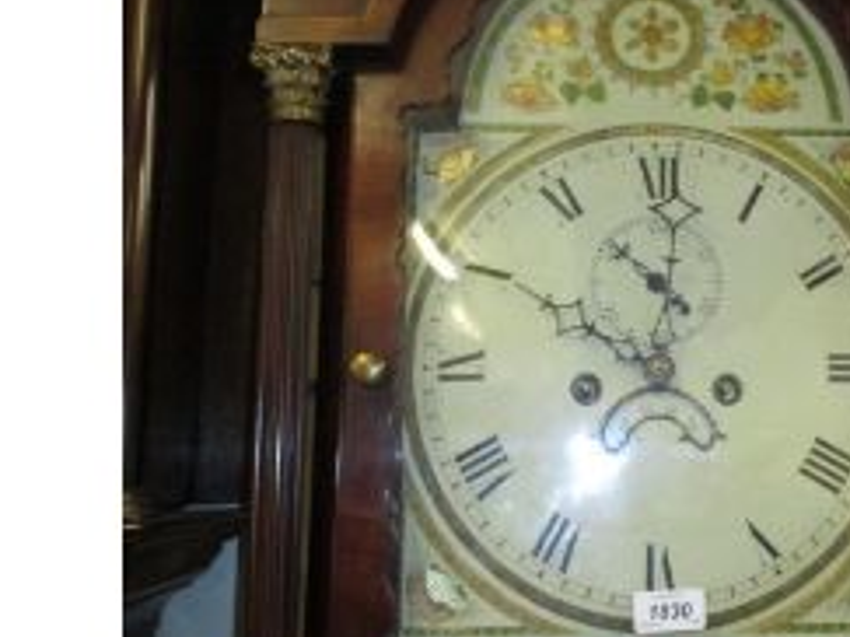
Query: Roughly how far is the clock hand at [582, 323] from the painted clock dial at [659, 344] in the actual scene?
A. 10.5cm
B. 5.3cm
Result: B. 5.3cm
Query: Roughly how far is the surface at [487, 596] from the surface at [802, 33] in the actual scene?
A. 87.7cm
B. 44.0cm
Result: B. 44.0cm
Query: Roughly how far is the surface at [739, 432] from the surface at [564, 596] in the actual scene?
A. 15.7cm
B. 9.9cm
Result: A. 15.7cm
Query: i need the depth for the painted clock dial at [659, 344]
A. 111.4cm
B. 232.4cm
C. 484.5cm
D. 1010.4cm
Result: A. 111.4cm
